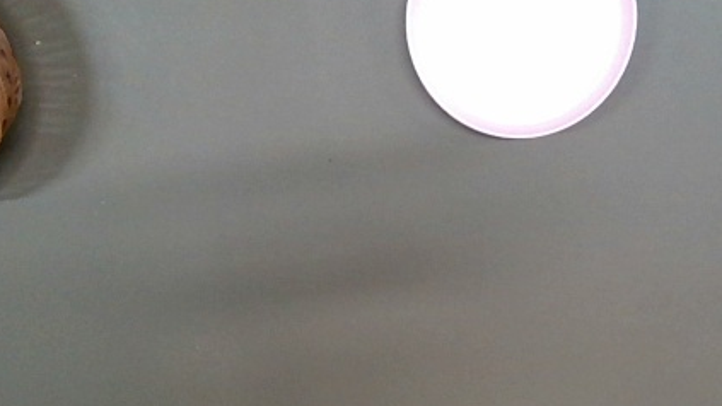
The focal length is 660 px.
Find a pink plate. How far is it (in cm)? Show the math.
Position in the image: (519, 19)
Endpoints: (407, 18), (635, 18)
Apparent size = 635 - 407 = 228 px
Actual size ≈ 19.7 cm
Depth = focal length × actual size / apparent size = 660 × 19.7 / 228 = 57.0 cm
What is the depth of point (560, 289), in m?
0.66
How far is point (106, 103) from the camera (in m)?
0.62
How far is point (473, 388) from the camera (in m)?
0.69
